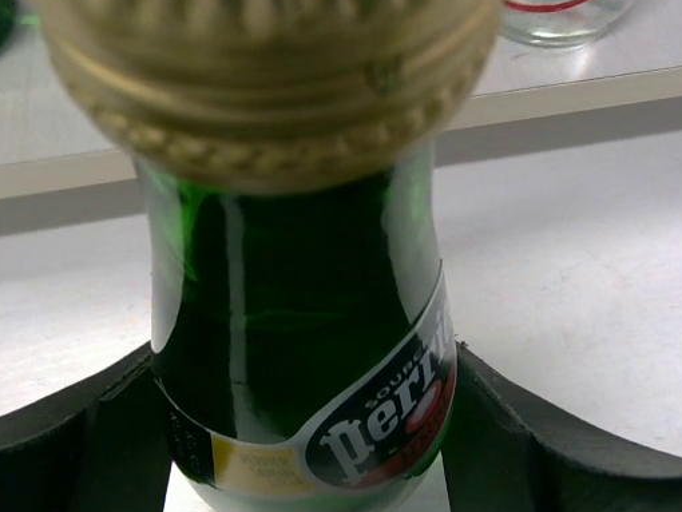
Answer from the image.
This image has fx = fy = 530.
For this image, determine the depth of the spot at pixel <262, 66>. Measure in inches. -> The depth is 2.2 inches.
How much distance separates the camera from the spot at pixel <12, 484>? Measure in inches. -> That's 2.6 inches.
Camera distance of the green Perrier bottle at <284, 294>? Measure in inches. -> The camera is 2.9 inches from the green Perrier bottle at <284, 294>.
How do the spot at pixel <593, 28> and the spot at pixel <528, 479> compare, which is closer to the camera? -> The nearer one is the spot at pixel <528, 479>.
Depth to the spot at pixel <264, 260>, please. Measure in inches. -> It's roughly 2.8 inches from the lens.
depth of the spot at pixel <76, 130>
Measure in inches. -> I'd estimate 6.6 inches.
